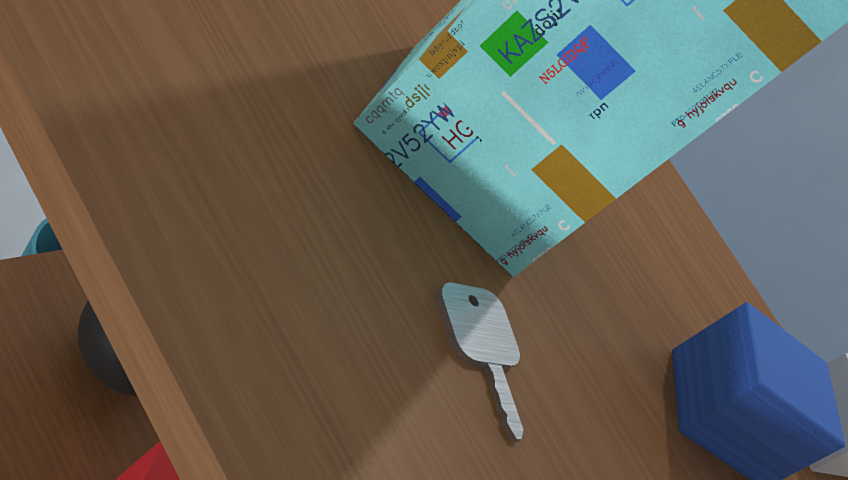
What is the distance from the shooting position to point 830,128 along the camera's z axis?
114.58 inches

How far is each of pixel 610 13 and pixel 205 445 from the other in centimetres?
15.7

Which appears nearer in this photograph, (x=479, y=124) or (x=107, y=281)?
(x=107, y=281)

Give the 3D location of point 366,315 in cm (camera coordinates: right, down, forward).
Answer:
(-1.5, 2.0, 31.2)

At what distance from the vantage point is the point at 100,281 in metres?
0.27

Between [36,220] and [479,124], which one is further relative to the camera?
[36,220]

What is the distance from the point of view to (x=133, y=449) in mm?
533

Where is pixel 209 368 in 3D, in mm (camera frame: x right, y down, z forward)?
(-49, 29, 265)

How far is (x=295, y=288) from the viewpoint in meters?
0.30

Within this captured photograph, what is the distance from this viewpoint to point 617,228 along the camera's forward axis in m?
0.44

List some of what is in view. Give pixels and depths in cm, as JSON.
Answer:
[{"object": "key", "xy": [482, 342], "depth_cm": 33.5}]

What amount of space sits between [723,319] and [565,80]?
11.6 cm

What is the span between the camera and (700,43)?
31.3 centimetres

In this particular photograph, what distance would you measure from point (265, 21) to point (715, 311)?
209 mm

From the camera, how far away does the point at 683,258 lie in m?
0.46

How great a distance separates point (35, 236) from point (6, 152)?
0.17m

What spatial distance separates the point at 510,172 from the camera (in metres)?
0.35

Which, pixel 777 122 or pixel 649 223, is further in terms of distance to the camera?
pixel 777 122
